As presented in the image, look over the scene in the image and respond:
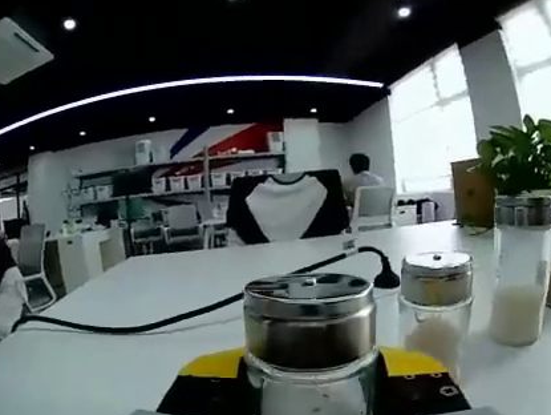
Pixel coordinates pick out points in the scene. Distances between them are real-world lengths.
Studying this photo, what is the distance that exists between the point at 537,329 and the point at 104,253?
12.335 ft

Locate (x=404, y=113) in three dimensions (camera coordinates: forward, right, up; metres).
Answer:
(3.659, 1.843, 1.417)

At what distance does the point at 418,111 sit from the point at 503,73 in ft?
5.049

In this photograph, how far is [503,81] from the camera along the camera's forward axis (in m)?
1.814

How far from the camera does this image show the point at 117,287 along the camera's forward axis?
1.536ft

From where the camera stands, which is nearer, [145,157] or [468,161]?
[468,161]

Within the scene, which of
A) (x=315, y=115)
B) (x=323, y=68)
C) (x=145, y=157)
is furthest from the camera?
(x=315, y=115)

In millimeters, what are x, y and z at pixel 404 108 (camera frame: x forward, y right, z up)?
(3654, 1847, 1503)

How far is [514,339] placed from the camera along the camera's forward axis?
5.66 inches

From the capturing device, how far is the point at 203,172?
4.781 meters

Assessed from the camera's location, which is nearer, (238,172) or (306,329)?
(306,329)

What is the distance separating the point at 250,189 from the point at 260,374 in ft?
3.513

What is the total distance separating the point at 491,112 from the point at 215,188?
4.210 metres

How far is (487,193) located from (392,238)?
0.394m

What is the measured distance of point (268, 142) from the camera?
4.985 metres

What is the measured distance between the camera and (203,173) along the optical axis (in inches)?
188.27

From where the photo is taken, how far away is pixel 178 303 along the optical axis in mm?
375

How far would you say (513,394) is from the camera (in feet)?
0.317

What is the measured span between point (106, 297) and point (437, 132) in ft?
11.976

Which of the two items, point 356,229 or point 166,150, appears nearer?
point 356,229

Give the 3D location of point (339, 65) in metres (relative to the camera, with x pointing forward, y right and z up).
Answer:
(3.786, 0.890, 2.155)

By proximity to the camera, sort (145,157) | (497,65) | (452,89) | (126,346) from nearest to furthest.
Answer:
(126,346), (497,65), (452,89), (145,157)

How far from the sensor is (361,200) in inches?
95.28
